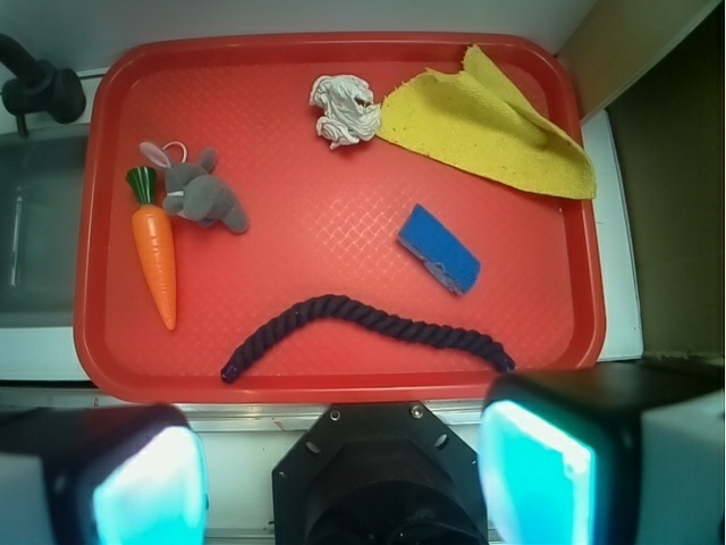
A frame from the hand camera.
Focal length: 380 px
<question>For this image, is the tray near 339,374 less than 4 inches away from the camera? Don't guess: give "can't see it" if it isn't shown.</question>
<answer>No</answer>
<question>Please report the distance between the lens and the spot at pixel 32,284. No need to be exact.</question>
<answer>Approximately 12 inches</answer>
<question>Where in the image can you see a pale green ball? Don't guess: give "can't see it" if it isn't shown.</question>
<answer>can't see it</answer>
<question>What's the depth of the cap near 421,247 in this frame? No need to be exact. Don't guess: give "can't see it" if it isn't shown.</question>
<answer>can't see it</answer>
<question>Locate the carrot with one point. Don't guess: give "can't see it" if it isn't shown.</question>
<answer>157,260</answer>
